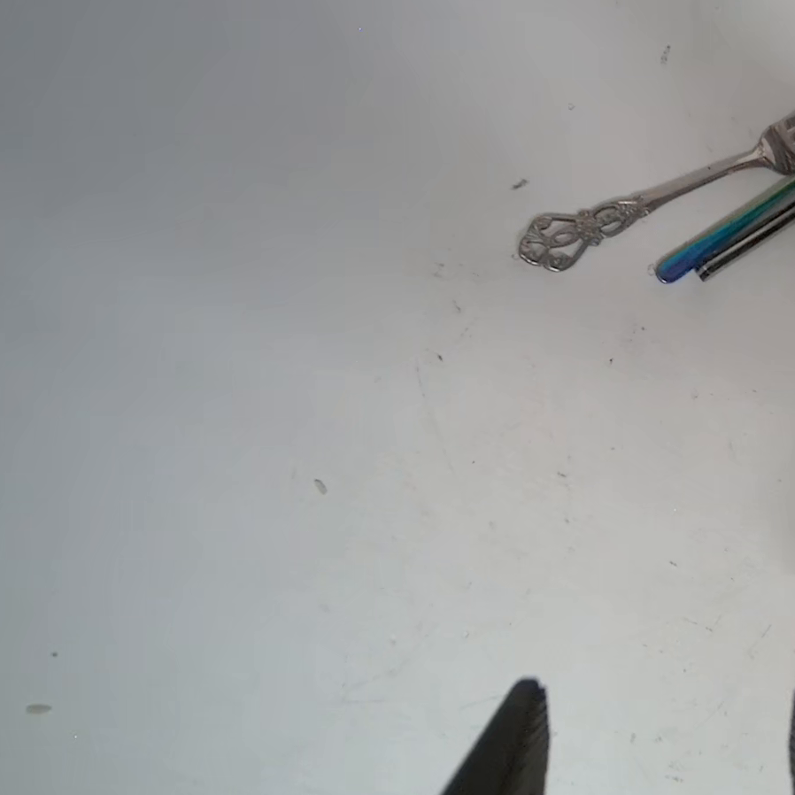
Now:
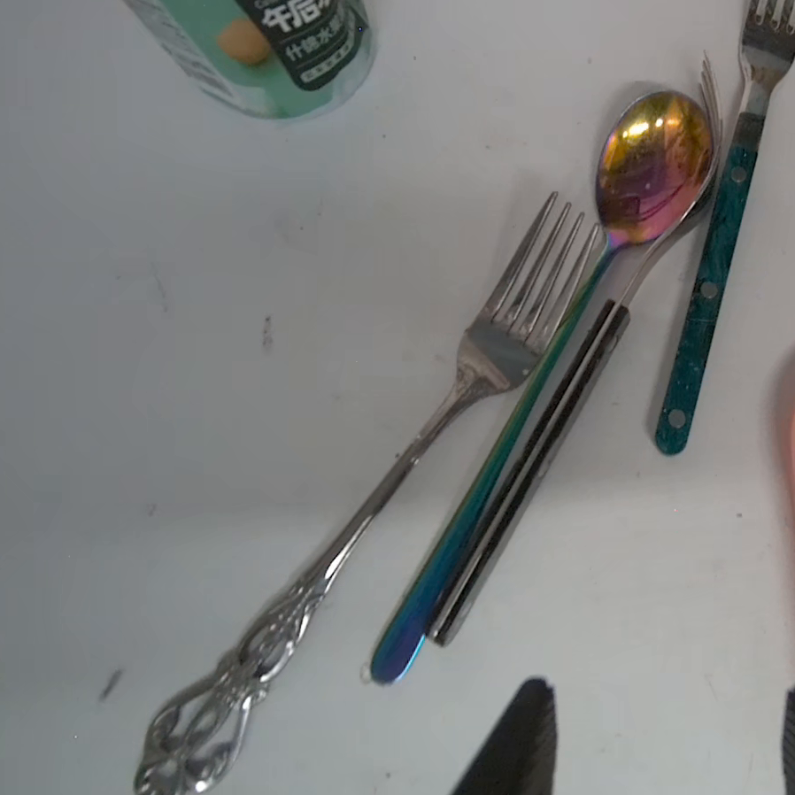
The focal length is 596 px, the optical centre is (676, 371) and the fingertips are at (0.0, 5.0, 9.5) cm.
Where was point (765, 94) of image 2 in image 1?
out of view
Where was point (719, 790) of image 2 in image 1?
out of view
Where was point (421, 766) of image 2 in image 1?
[662, 336]
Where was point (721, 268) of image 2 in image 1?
out of view
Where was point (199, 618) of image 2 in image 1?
[576, 180]
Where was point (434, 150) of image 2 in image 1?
[791, 15]
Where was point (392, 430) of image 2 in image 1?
[710, 151]
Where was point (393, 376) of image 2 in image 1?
[720, 124]
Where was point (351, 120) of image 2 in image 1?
out of view
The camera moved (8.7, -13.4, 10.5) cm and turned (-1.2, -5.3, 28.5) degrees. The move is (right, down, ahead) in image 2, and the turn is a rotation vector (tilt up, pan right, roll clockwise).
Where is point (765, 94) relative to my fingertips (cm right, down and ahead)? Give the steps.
Same point in image 1: out of view, so can't triangulate
Depth ≈ 24.6 cm
Right of the camera ≈ 3.7 cm
Down from the camera ≈ -10.7 cm
From the fingertips = (right, down, depth) − fingertips = (3.7, -10.7, 24.6) − (0.0, 5.0, 9.5) = (3.7, -15.7, 15.1) cm
Would the fingertips close on that exact spot? no
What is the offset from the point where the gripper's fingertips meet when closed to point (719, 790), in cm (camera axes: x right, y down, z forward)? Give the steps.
Same point in image 1: out of view, so can't triangulate
Depth ≈ 18.6 cm
Right of the camera ≈ 1.3 cm
Down from the camera ≈ 12.3 cm
From the fingertips = (right, down, depth) − fingertips = (1.3, 12.3, 18.6) − (0.0, 5.0, 9.5) = (1.3, 7.3, 9.1) cm
Would the fingertips close on that exact spot? no
